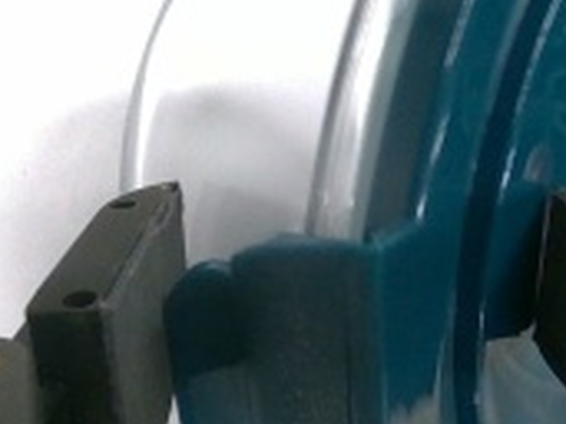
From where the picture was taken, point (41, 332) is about 77 millimeters away.
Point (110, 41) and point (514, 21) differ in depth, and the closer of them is point (514, 21).
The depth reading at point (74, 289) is 80 millimeters.
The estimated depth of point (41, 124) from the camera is 155 millimeters.
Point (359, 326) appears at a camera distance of 81 millimeters.
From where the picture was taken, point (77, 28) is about 170 millimeters away.
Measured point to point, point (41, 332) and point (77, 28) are 110 millimeters apart.
